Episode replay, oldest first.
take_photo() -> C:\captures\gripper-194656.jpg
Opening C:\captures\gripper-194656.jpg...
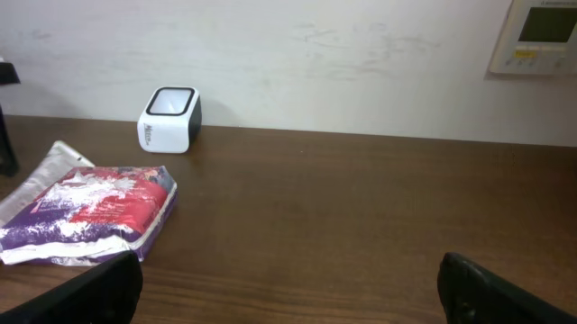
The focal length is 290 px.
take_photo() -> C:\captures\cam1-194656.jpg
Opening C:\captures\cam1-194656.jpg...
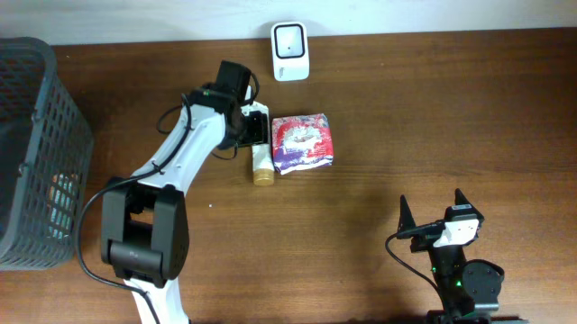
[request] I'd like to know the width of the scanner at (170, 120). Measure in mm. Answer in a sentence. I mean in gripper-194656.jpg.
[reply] That'd be about 113 millimeters.
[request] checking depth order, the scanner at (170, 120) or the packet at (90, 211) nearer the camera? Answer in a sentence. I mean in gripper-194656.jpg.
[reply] The packet is closer.
